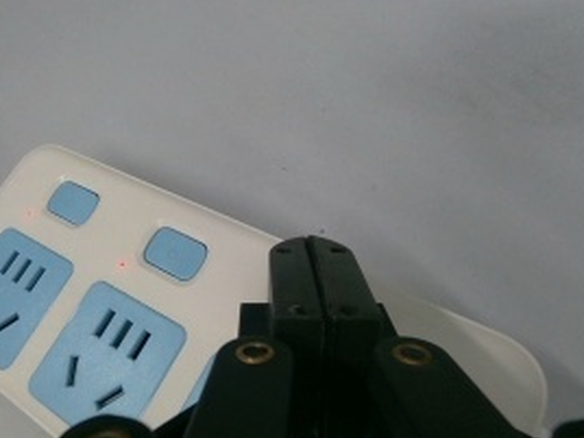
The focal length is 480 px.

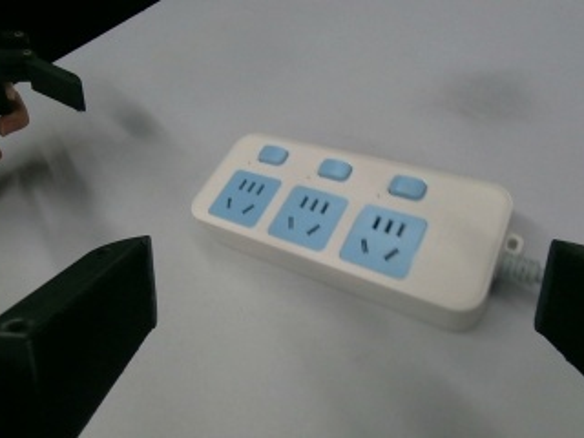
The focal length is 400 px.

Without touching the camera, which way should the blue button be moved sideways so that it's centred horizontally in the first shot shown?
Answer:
Right.
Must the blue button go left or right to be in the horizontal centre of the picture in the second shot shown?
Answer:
Left.
